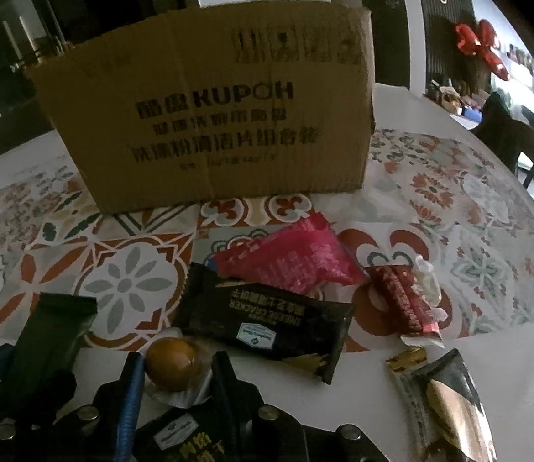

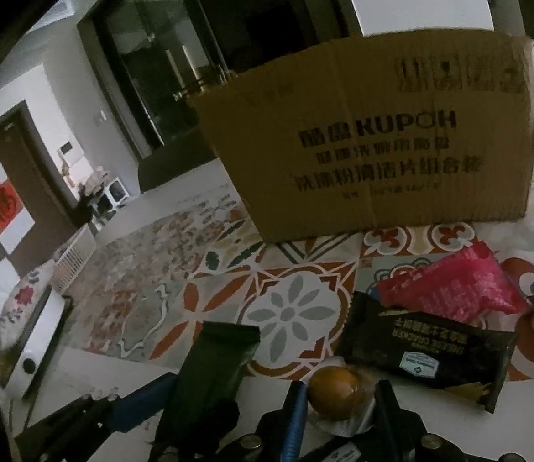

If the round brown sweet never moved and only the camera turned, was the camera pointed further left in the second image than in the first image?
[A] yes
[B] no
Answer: A
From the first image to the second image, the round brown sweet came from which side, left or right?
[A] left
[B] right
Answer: A
